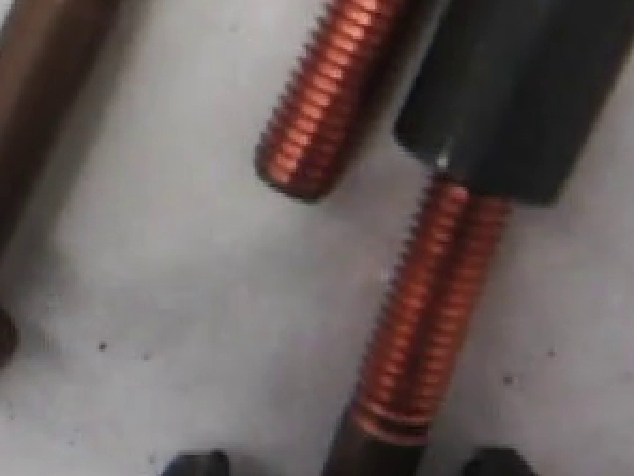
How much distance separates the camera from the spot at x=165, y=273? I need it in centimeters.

12 centimeters, roughly.

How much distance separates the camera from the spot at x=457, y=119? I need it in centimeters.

9 centimeters, roughly.

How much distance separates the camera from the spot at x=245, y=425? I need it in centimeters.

12 centimeters, roughly.

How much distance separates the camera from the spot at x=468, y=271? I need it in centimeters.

11 centimeters, roughly.

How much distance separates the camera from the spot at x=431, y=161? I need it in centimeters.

10 centimeters, roughly.

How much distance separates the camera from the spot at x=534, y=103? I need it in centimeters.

9 centimeters, roughly.

